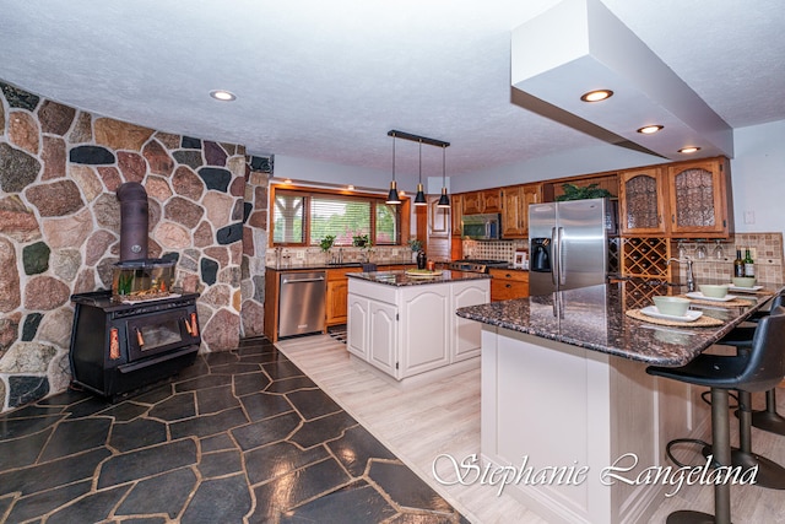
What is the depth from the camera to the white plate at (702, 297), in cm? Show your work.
Edge pixels: (685, 294), (735, 298)
Physical span across the view ≈ 29.1 cm
Span in pixels = √((735 - 685)² + (298 - 294)²) = 50 px
Focal length ≈ 350 px
Distance = focal length × physical span / span in pixels = 350 × 29.1 / 50 = 203.7 cm
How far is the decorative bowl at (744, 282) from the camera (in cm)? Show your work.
Edge pixels: (732, 282), (756, 282)
Physical span across the view ≈ 17.8 cm
Span in pixels = 756 - 732 = 24 px
Distance = focal length × physical span / span in pixels = 350 × 17.8 / 24 = 259.6 cm
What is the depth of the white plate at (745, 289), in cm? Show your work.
Edge pixels: (728, 288), (763, 289)
Physical span across the view ≈ 24.8 cm
Span in pixels = √((763 - 728)² + (289 - 288)²) = 35 px
Distance = focal length × physical span / span in pixels = 350 × 24.8 / 35 = 248.0 cm
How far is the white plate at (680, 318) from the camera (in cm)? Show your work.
Edge pixels: (639, 311), (701, 317)
Physical span across the view ≈ 27.4 cm
Span in pixels = √((701 - 639)² + (317 - 311)²) = 62 px
Distance = focal length × physical span / span in pixels = 350 × 27.4 / 62 = 154.7 cm
